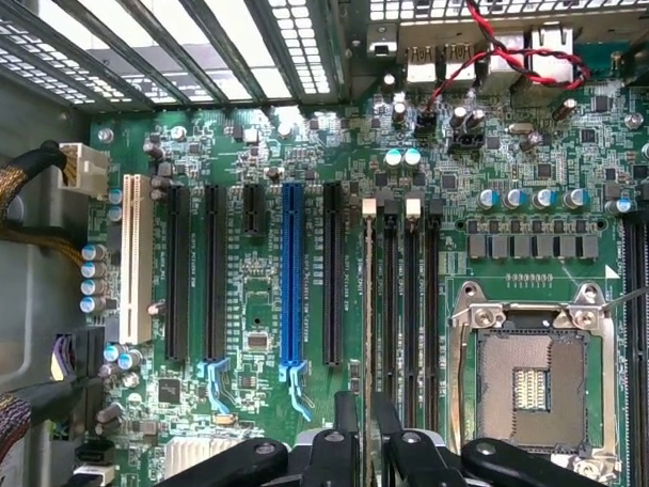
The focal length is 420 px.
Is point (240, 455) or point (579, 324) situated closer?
point (240, 455)

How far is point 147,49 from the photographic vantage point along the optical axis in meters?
0.17

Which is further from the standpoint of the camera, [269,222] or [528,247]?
[269,222]

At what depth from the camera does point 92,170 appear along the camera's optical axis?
215 millimetres

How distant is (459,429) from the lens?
0.20m

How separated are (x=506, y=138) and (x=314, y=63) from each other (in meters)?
0.10

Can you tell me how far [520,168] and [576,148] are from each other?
2.8cm

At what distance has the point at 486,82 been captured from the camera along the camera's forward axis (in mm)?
195

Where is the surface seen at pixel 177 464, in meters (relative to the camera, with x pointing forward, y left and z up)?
(0.209, 0.074, -0.111)

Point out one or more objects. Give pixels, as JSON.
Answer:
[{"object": "ram", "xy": [368, 309]}]

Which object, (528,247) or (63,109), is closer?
(528,247)

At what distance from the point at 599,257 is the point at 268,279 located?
163 mm

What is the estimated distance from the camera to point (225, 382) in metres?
0.22

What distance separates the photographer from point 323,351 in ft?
0.68

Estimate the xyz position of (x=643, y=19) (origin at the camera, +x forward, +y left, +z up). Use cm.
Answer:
(17.5, -13.4, 9.4)

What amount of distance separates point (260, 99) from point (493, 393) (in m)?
0.19

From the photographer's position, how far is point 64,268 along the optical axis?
8.72 inches

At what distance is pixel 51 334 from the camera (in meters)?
0.21
